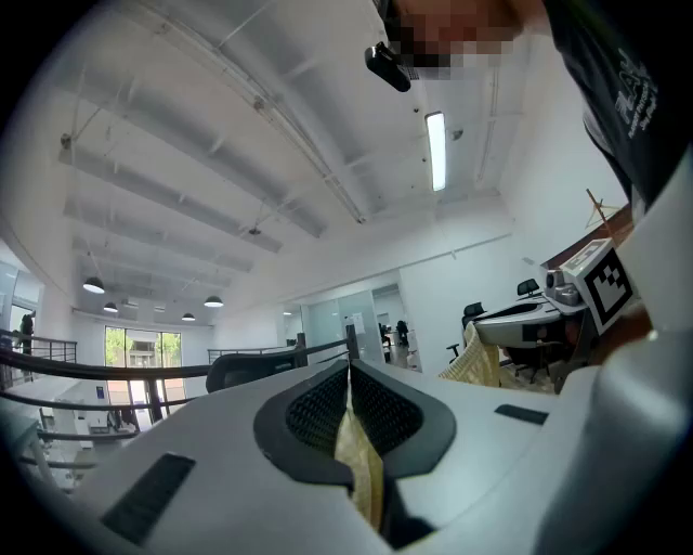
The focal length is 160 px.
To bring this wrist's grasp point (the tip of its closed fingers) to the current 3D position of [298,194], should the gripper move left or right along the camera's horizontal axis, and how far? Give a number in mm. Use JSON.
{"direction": "left", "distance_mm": 889}

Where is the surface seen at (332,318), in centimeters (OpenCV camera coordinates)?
(-55.0, 145.5, 591.8)

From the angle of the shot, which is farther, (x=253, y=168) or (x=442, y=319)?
(x=442, y=319)

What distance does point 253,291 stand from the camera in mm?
5099

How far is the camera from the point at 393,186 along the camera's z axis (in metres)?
2.926

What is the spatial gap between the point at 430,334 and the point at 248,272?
5.816 m

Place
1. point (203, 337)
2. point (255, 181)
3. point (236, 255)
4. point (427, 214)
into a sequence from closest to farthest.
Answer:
1. point (255, 181)
2. point (427, 214)
3. point (236, 255)
4. point (203, 337)

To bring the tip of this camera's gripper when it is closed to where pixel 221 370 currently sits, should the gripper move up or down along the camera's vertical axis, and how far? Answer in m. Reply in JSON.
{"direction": "down", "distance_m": 0.216}

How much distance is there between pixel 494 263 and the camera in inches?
99.40

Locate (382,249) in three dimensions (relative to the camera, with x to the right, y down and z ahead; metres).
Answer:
(0.747, -0.618, 3.451)

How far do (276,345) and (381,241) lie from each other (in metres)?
4.244

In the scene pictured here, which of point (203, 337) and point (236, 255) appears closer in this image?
point (236, 255)

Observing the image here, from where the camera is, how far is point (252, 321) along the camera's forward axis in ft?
16.702

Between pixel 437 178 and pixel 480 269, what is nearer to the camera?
pixel 437 178

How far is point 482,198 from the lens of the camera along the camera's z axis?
106.33 inches

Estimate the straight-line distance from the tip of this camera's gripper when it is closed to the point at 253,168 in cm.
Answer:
318.5

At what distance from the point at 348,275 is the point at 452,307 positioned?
2259 mm

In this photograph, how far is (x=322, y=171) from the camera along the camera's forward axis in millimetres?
2326

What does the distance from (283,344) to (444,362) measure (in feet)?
14.884

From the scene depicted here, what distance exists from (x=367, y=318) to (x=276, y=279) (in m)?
3.162

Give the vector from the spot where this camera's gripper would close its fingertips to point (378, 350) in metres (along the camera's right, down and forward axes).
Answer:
(0.984, 2.297, 4.942)

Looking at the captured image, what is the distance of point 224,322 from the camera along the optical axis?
231.74 inches

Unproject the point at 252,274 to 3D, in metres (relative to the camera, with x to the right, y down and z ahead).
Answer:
(-3.283, -0.132, 5.213)

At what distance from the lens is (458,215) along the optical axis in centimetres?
286.9

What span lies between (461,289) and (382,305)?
13.566 ft

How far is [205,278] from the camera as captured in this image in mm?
4715

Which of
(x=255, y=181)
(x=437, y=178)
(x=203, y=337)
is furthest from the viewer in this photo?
(x=203, y=337)
